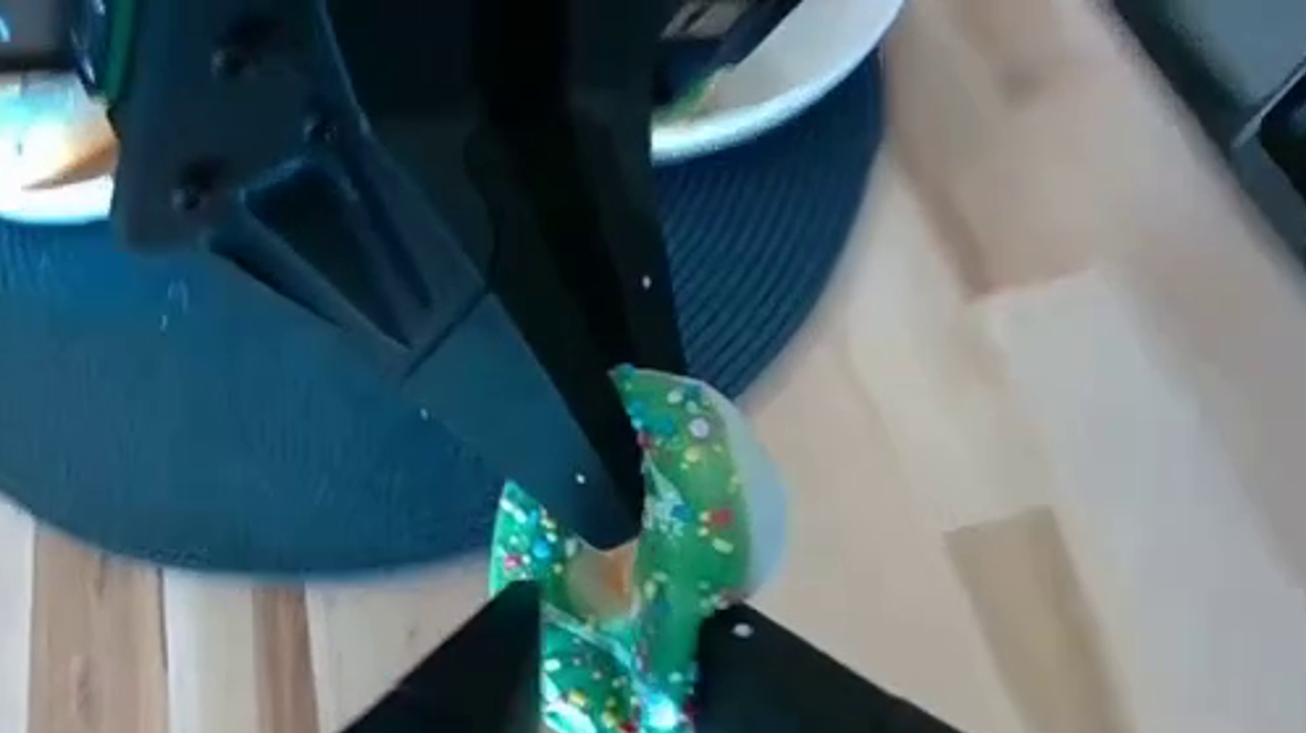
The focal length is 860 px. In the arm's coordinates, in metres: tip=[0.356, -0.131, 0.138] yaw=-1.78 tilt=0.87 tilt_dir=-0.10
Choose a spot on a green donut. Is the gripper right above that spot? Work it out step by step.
Green donut: pixel (645, 568)
Going straight down, the gripper lands at: (631, 632)
Error right in the picture ≈ 0.002 m
Error up in the picture ≈ 0.008 m
Picture right, in the arm's axes = (cos(yaw), sin(yaw)) = (cos(-1.78), sin(-1.78)) = (-0.208, -0.978)
Picture up, in the arm's axes = (-sin(yaw), cos(yaw)) = (0.978, -0.208)
Move = error right · picture right + error up · picture up = 0.002 · (-0.208, -0.978) + 0.008 · (0.978, -0.208) = (0.007, -0.004) m
Goal = tip + move = (0.356, -0.131) + (0.007, -0.004) = (0.363, -0.135) m
Length of the move = √(0.007² + (-0.004)²) = 0.008 m
Lined up (within 0.02 m)? 0.008 < 0.02, so yes
